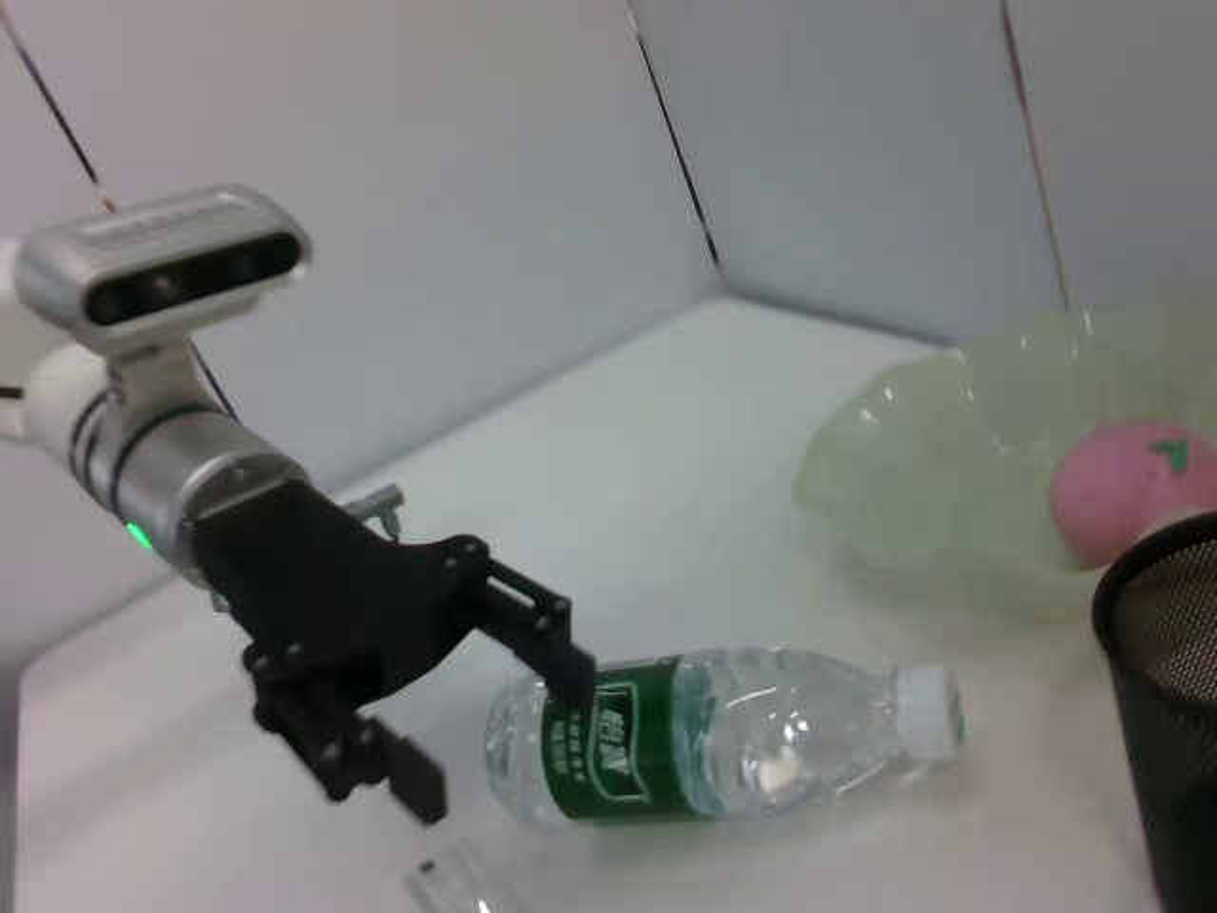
In real life, the one that is shorter in length out of the bottle at (708, 733) and the cap at (927, 693) is the cap.
The translation of the bottle at (708, 733) that puts it where the cap at (927, 693) is, in camera coordinates, is 7.4 cm right, 1.7 cm up and 1.3 cm back.
Horizontally in the image, the green label at (611, 765) is, relative to the cap at (927, 693), to the left.
